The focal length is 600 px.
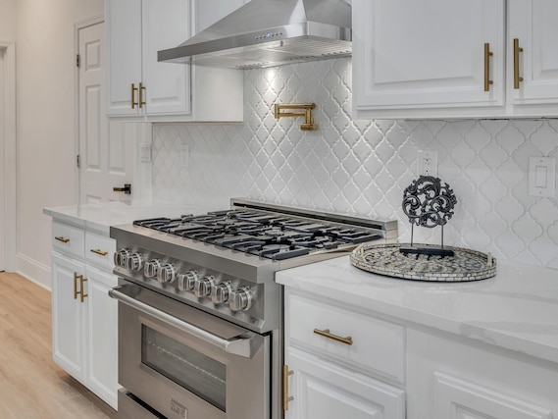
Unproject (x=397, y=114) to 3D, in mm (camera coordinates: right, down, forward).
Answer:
(349, -280, 1766)

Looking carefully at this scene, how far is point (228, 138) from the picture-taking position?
2.93 metres

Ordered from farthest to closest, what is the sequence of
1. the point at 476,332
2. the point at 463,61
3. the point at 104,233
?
1. the point at 104,233
2. the point at 463,61
3. the point at 476,332

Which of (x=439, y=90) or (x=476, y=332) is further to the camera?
(x=439, y=90)

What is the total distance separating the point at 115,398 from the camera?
2611mm

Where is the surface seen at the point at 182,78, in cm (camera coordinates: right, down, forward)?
(-42, -58, 261)

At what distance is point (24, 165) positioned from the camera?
525 cm

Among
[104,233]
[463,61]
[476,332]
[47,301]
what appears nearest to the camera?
[476,332]

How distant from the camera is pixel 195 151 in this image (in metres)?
3.15

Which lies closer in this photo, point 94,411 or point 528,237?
point 528,237

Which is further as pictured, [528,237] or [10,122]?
[10,122]

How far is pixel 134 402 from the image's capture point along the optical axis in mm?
2373

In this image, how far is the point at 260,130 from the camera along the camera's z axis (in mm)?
2731

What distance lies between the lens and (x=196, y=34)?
95.5 inches

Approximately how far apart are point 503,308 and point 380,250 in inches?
23.4

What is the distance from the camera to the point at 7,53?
5252 millimetres

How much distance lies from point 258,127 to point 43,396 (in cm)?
170

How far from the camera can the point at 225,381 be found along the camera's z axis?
1.92 meters

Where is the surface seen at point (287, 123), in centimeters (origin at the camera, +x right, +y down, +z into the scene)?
(4, -37, 259)

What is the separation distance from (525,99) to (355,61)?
568mm

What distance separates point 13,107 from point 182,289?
13.4ft

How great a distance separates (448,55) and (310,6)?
0.54 metres

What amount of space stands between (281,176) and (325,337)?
45.3 inches
